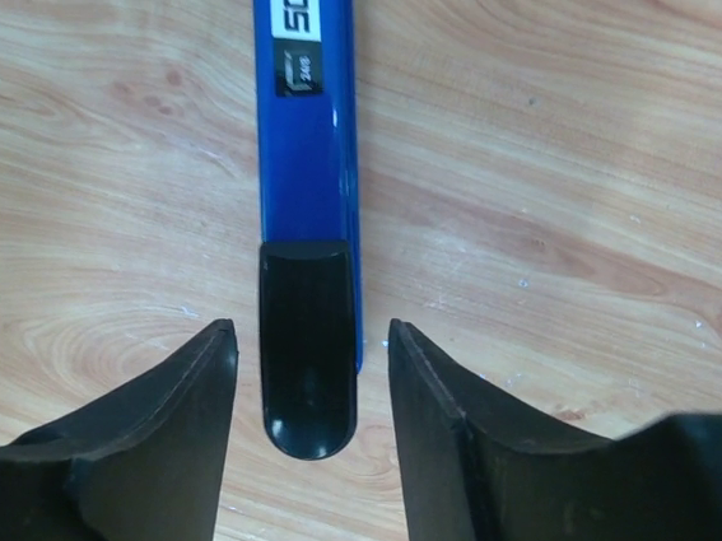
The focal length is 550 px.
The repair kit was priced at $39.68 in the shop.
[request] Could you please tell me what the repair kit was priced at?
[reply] The repair kit was priced at $39.68.
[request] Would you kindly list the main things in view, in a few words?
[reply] Blue and black stapler, black gripper fingers, wood-grain surface
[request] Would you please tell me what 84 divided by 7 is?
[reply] 84 divided by 7 is 12.
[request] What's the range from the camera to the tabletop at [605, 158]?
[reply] 19.9 centimetres
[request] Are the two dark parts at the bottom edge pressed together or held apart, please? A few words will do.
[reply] Held apart
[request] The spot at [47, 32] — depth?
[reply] 17.6 centimetres
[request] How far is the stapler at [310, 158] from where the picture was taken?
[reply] 13.9 centimetres
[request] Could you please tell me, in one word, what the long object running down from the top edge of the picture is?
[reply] Stapler
